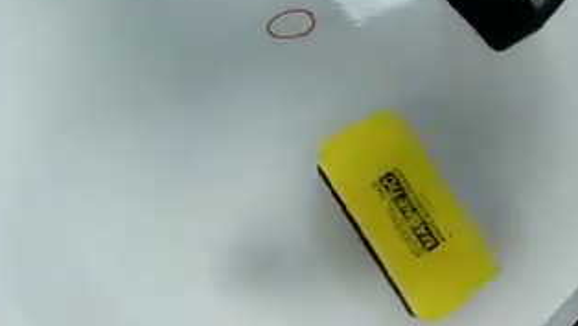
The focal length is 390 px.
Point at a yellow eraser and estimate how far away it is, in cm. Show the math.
Pixel: (435, 256)
Endpoints: (351, 126), (464, 301)
Size in pixels = √((464 − 351)² + (301 − 126)²) = 208 px
True size ≈ 10.8 cm
Distance = focal length × true size / size in pixels = 390 × 10.8 / 208 = 20.2 cm
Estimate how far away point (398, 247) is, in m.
0.189
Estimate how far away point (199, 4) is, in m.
0.247
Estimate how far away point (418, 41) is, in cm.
25.6
